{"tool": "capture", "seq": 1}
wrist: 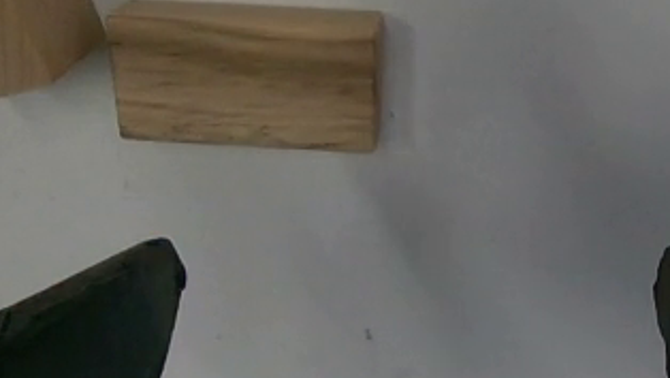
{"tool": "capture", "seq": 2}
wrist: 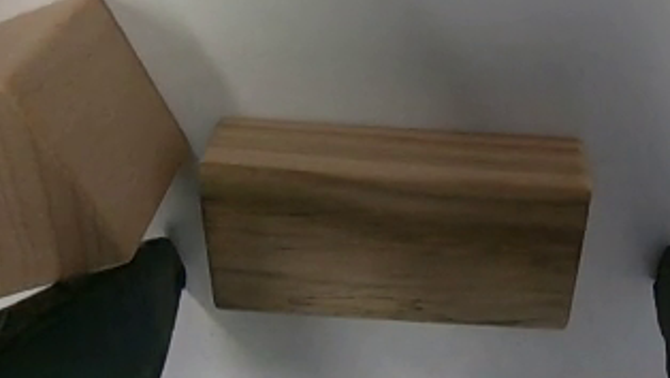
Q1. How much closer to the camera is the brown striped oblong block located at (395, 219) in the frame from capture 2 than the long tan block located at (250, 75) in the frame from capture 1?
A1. 5.7 cm

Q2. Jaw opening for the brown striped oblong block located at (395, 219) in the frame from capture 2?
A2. 3.2 cm

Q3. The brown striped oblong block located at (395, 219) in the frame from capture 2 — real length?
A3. 5.9 cm

